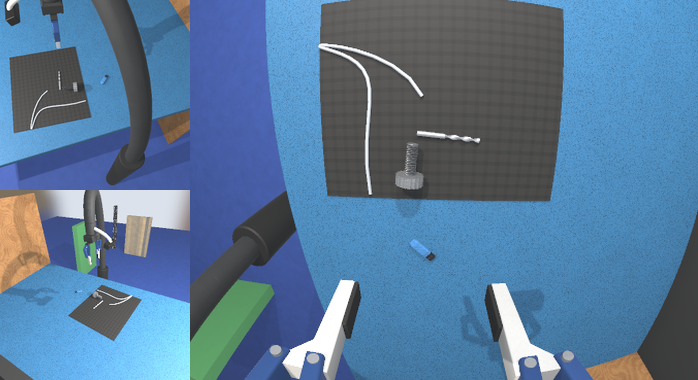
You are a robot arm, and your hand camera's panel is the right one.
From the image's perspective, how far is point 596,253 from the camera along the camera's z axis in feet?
1.491

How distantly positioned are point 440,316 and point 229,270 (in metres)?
0.387

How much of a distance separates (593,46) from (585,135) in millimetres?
137

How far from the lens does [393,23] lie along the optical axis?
31.9 cm

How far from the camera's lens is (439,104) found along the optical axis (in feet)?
1.182

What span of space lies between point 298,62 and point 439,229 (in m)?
0.334

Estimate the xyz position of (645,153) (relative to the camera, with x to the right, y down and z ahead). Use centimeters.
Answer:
(35.3, -5.9, 38.9)

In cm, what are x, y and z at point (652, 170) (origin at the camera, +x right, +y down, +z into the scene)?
(38.1, -3.0, 40.0)

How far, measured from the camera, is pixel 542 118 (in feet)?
1.207

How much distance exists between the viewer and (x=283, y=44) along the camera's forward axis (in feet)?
1.051

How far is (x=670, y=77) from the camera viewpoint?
342 mm

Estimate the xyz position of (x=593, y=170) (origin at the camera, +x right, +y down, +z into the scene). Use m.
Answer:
(0.242, -0.029, 0.398)

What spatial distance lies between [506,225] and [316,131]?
32.5 centimetres

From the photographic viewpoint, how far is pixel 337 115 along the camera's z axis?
36.2 centimetres

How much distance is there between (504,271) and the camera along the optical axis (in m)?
0.460

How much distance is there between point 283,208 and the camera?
51.0 cm
